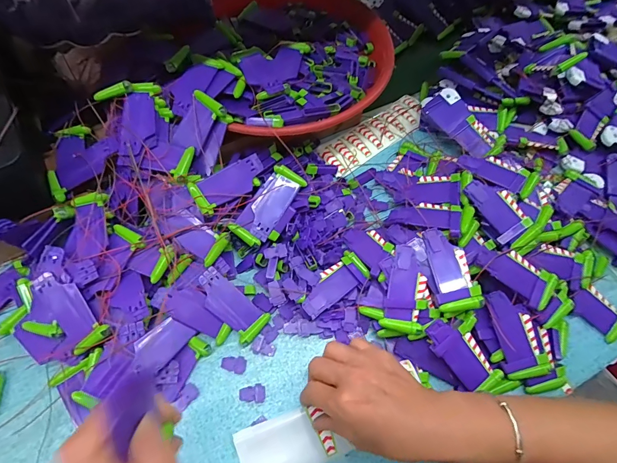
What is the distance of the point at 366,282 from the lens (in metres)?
0.396

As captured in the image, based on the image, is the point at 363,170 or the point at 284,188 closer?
the point at 284,188

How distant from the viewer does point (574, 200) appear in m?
0.430

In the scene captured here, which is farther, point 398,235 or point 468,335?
point 398,235

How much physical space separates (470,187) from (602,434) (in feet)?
0.819

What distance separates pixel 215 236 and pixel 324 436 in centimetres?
23.8

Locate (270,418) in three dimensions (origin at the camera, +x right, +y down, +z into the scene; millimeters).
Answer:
(-39, 191, 350)

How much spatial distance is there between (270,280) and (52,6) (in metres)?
0.410

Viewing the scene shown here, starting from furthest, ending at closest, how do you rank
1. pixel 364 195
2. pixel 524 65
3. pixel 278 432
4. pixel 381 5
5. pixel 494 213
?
pixel 381 5 → pixel 524 65 → pixel 364 195 → pixel 494 213 → pixel 278 432

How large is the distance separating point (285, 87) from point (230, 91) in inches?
2.65

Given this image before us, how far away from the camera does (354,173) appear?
474mm

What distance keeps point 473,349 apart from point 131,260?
37.5 centimetres

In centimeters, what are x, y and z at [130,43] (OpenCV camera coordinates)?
(-22.6, -23.9, 43.6)

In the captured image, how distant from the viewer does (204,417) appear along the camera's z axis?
351 mm

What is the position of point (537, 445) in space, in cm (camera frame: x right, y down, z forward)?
(19.1, 17.8, 28.6)

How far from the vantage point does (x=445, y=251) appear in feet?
1.220

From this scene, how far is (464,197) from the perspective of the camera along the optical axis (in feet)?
1.308

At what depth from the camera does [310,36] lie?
1.624ft

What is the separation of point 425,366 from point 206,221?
29.1 cm

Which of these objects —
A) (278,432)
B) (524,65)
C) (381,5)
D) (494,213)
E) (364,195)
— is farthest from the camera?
(381,5)

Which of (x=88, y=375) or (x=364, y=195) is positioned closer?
(x=88, y=375)

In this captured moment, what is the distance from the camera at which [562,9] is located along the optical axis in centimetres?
66.2

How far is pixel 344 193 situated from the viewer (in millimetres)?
462
